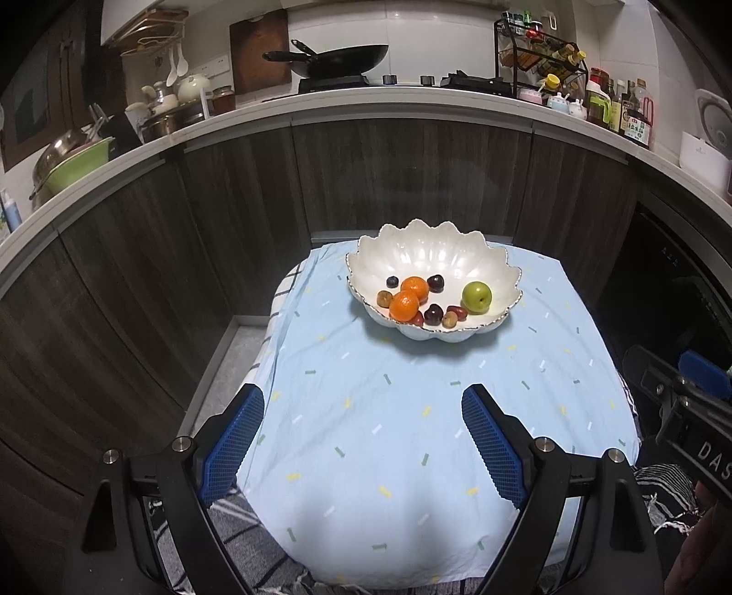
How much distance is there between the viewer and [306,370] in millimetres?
368

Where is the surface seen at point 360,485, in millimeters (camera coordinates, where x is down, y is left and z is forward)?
(183, 3, 255)

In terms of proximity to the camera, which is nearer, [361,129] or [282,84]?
[361,129]

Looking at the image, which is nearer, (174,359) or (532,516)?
(532,516)

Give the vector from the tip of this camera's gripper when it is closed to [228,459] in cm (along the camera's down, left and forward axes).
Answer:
(1.2, 4.2, -5.7)

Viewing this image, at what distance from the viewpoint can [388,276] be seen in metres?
0.498

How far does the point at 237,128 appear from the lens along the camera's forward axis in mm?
556

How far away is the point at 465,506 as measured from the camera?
0.225 meters

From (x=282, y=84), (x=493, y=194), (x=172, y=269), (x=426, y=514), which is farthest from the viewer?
(x=282, y=84)

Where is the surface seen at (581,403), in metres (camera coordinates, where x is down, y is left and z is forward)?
(0.127, -0.302, 0.286)

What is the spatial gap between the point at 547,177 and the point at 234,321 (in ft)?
3.878

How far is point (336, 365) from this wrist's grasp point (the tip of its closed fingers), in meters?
0.250

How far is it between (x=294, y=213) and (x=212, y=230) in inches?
11.52

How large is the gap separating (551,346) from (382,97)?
0.586 meters

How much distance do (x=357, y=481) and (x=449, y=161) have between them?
66.6cm

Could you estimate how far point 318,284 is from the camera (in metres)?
0.500

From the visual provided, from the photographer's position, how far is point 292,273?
0.545 metres

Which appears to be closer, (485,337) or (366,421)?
(366,421)

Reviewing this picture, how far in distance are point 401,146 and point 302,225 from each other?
346 millimetres

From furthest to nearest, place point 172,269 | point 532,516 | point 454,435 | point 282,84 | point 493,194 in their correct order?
point 282,84 → point 172,269 → point 493,194 → point 454,435 → point 532,516

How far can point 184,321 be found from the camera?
0.745 metres

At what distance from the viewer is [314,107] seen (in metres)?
0.506

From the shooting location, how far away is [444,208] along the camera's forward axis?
676 millimetres

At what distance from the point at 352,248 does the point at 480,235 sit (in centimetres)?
26.3

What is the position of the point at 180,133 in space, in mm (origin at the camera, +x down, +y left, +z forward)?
(-486, 500, 533)

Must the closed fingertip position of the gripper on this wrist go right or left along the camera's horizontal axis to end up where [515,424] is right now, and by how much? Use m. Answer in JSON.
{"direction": "right", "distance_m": 0.051}

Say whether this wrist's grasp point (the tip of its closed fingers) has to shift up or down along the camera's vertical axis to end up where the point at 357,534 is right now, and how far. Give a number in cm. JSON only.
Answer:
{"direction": "down", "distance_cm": 18.6}
